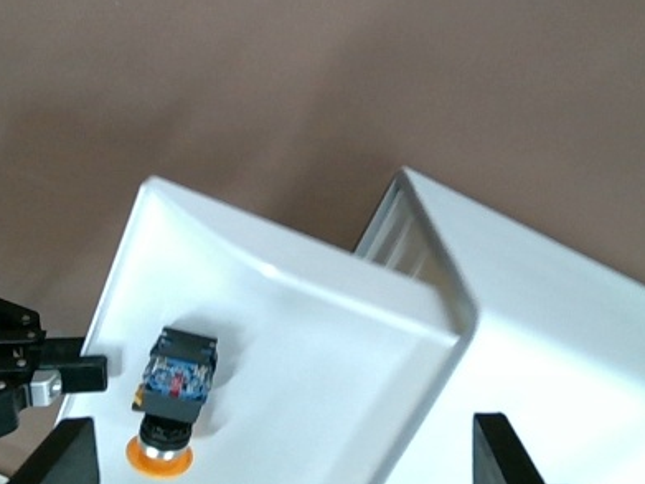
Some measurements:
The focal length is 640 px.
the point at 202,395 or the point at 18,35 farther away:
The point at 18,35.
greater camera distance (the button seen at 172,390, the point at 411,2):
The point at 411,2.
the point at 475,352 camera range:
29.8 centimetres.
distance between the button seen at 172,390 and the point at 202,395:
1.6 centimetres.
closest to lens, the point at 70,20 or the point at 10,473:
The point at 70,20.
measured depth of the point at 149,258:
34.9 centimetres.
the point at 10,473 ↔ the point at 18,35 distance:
44.1 centimetres.
